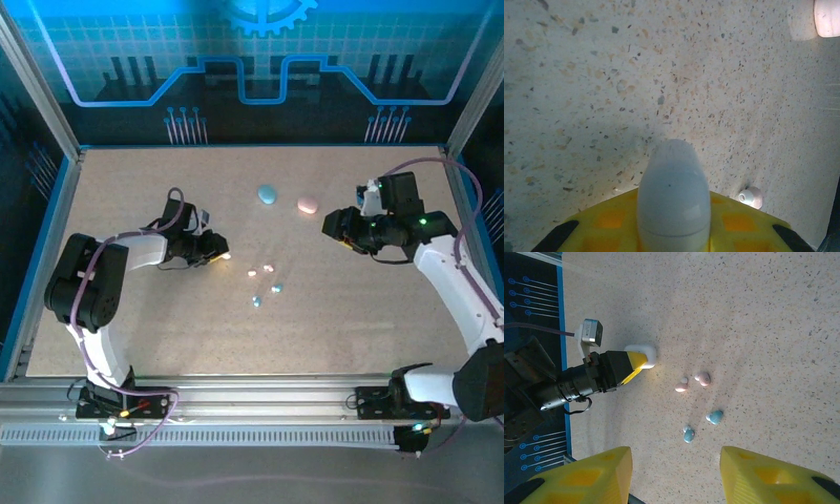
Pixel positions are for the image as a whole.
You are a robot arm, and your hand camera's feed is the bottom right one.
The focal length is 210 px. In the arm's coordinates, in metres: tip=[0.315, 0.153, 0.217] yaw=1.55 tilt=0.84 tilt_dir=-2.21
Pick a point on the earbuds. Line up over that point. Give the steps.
Earbuds: pixel (703, 378)
Spot straight below the gripper: (790, 406)
Gap right in the picture: about -0.117 m
Gap up in the picture: about 0.034 m
Picture right, in the arm's axes = (cos(yaw), sin(yaw)) = (cos(1.55), sin(1.55)) = (0.021, 1.000)
Picture up, in the arm's axes = (-sin(yaw), cos(yaw)) = (-1.000, 0.021)
Move = gap right * picture right + gap up * picture up = -0.117 * (0.021, 1.000) + 0.034 * (-1.000, 0.021) = (-0.036, -0.116) m
New position = tip + move = (0.315, 0.153) + (-0.036, -0.116) = (0.279, 0.037) m
Distance to move = sqrt((-0.036)^2 + (-0.116)^2) = 0.121 m
Lined up already (within 0.02 m)? 0.121 >= 0.02, so no
